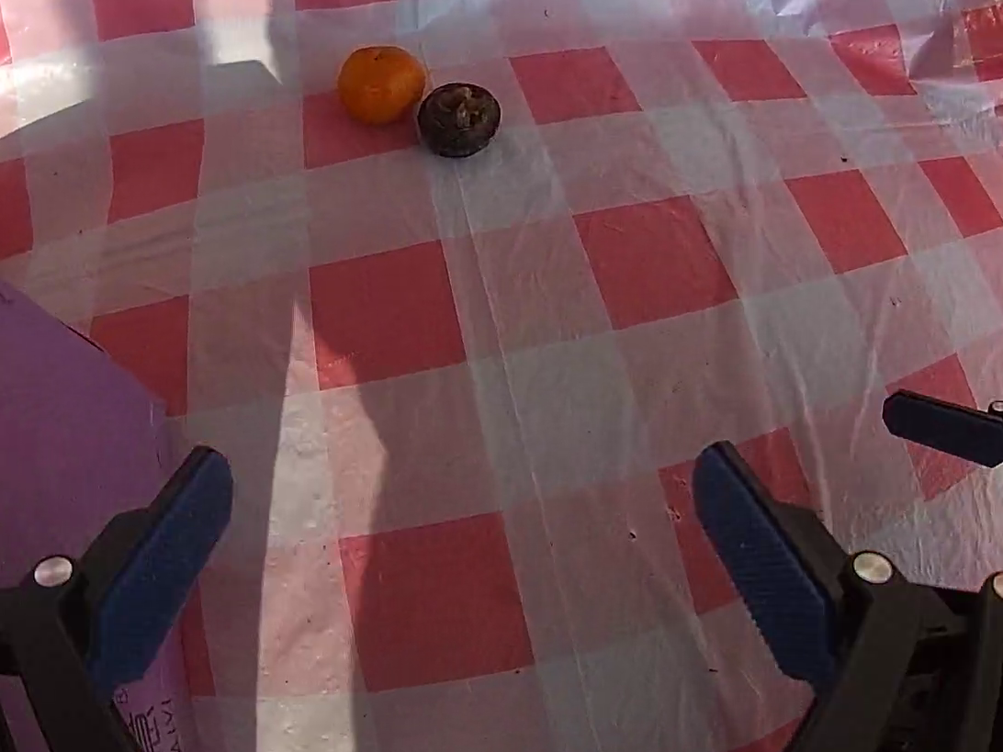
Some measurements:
Find the depth of the red-and-white checked cloth.
Answer:
The red-and-white checked cloth sits about 25.9 cm away.
Would you mind estimating how wide the dark fruit is?
Answer:
The dark fruit: about 3.8 cm.
Straight-line distance, the dark fruit at (458, 118) to the red-and-white checked cloth at (831, 139)?
Answer:
~20.8 cm
